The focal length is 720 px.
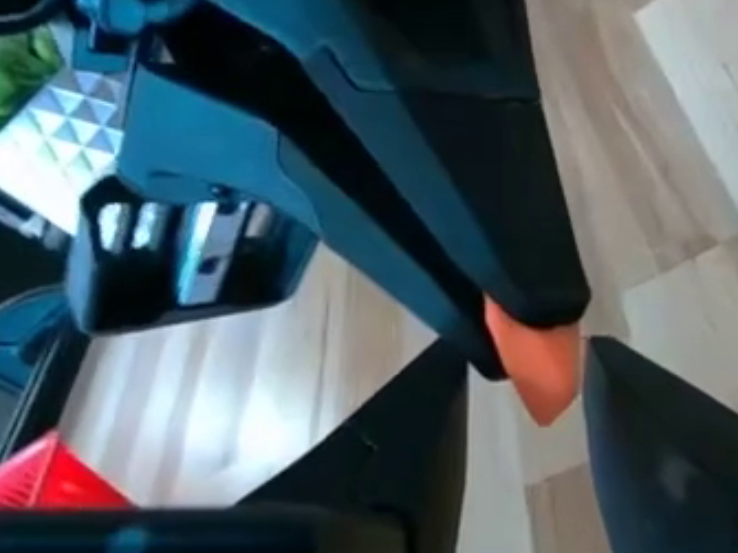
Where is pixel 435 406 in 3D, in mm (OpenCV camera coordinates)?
(7, 14, 79)

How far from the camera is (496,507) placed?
209mm

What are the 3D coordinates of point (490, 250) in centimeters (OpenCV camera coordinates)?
(1.6, -0.3, 9.2)

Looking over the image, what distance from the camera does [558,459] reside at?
0.664 ft

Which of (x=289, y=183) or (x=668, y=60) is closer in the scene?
(x=289, y=183)

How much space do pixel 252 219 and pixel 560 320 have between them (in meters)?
0.09

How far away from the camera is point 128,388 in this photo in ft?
1.43

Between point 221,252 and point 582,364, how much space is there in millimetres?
91

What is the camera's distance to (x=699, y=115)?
0.777ft

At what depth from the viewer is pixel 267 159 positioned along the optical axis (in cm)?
12.1

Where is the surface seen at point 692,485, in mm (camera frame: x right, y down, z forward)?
(31, 20, 65)

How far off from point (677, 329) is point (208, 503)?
210 millimetres

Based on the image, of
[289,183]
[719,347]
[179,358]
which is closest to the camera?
[289,183]

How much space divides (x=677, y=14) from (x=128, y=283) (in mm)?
240

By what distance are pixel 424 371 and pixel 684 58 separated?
0.23 meters

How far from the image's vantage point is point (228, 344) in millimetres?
384

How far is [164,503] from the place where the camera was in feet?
1.11

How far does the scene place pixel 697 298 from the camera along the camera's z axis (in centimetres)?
19.7

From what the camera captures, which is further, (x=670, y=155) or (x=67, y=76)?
(x=67, y=76)

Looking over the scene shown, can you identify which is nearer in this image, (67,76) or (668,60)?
(668,60)

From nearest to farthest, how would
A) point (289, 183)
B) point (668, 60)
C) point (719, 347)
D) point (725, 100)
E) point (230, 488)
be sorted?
point (289, 183)
point (719, 347)
point (725, 100)
point (668, 60)
point (230, 488)

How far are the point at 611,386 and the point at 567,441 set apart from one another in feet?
0.41

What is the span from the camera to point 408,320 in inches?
11.39
